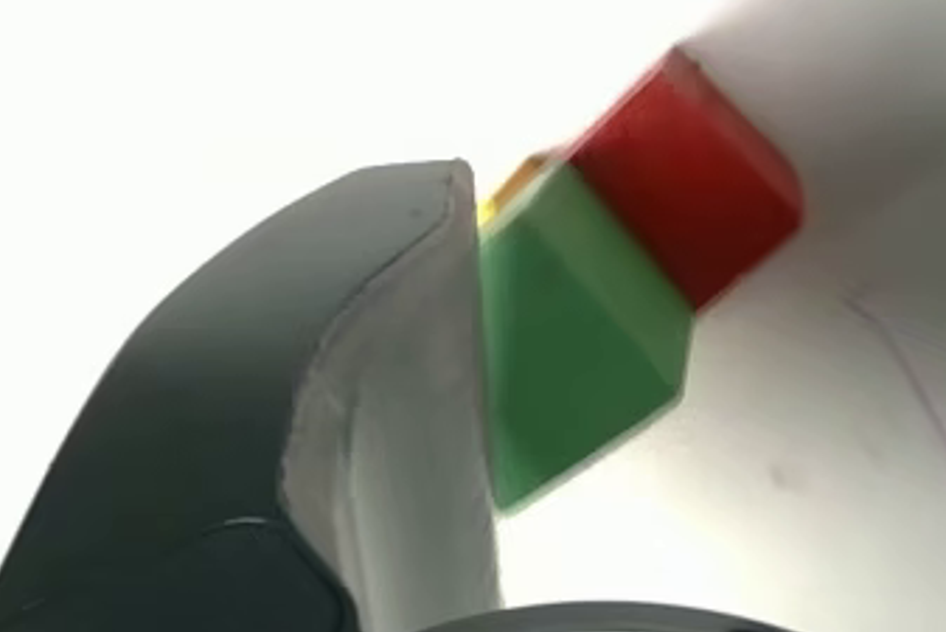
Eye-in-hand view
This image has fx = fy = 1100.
gripper aperture needed for the small red cube located at column 675, row 158?
The small red cube located at column 675, row 158: about 4.2 centimetres.

distance from the small solid green cube located at column 588, row 327 to the small red cube located at column 675, row 158?
My estimate is 4.3 centimetres.

